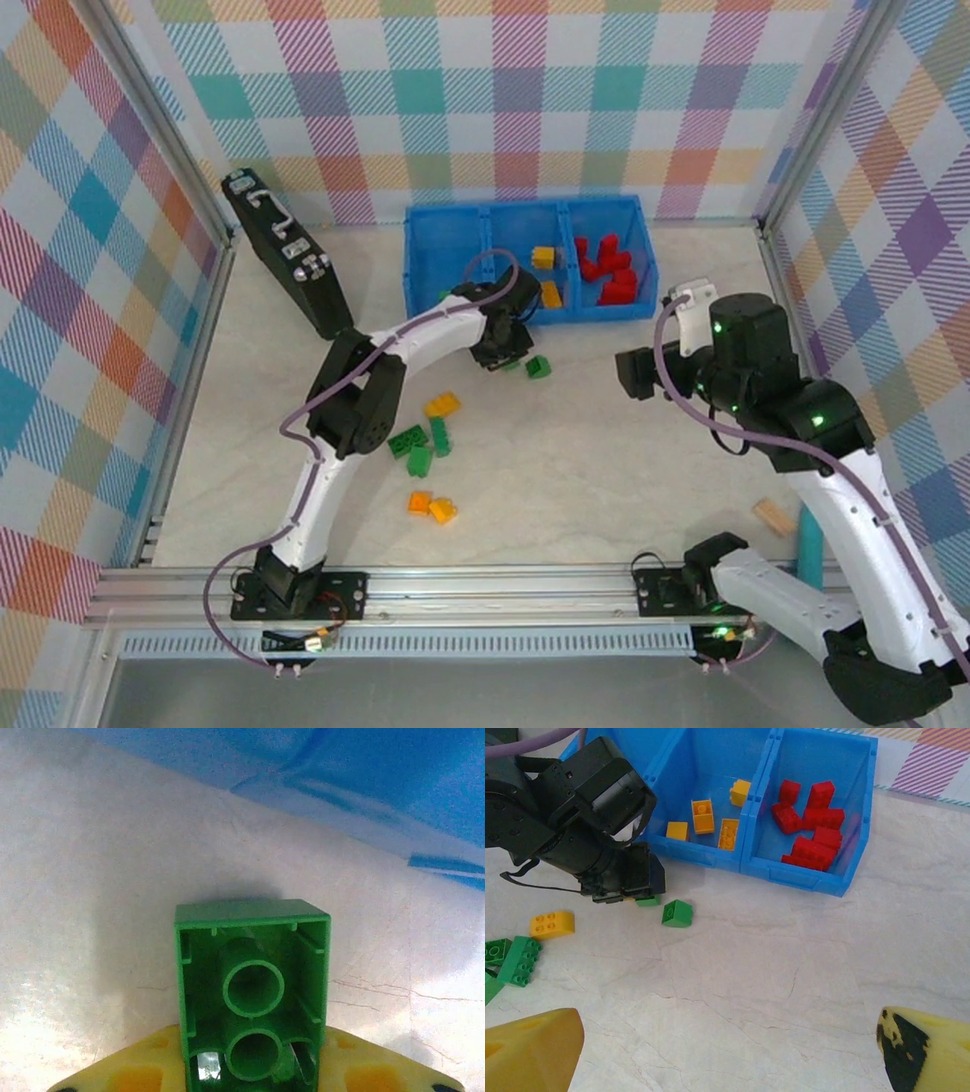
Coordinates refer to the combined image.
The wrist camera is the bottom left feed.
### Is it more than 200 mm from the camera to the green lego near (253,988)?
no

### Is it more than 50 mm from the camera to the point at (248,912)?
yes

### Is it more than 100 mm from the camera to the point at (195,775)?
no

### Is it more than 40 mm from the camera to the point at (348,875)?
yes

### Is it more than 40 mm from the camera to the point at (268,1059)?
yes

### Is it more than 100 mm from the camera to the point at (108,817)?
no

